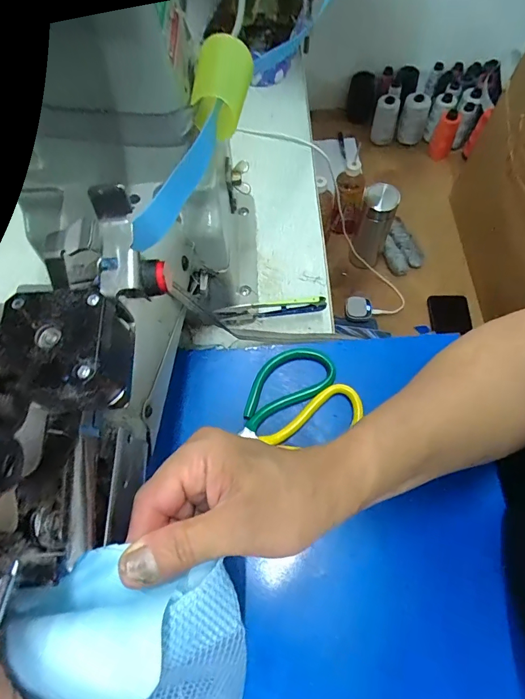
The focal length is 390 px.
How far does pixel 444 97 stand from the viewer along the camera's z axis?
898 mm

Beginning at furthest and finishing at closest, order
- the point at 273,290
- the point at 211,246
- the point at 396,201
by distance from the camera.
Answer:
the point at 396,201 → the point at 273,290 → the point at 211,246

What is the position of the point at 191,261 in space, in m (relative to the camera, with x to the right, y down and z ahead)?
(-0.061, -0.077, 0.340)

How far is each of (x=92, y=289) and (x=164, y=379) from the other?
141mm

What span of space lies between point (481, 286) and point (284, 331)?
0.524 meters

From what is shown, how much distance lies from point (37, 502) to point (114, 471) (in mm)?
40

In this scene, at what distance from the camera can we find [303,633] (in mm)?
357

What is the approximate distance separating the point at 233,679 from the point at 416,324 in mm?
745

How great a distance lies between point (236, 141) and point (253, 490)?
1.622 ft

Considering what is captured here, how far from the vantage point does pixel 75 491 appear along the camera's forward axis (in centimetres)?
19.1

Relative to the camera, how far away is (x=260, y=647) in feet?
1.109

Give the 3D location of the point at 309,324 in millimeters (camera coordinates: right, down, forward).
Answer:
(53, -28, 438)

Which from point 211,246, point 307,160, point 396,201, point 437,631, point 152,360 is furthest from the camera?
point 396,201

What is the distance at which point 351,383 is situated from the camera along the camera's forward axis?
0.380 metres

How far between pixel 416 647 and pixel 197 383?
0.317 m

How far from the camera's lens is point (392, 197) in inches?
29.46

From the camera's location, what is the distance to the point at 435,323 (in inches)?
35.09

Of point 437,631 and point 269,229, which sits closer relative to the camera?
point 437,631

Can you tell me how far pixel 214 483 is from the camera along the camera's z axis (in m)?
0.209

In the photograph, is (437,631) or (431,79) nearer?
(437,631)

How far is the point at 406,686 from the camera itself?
351 mm

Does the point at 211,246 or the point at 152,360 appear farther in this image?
the point at 211,246

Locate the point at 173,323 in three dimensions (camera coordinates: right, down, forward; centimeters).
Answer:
(-6.8, -2.0, 29.7)
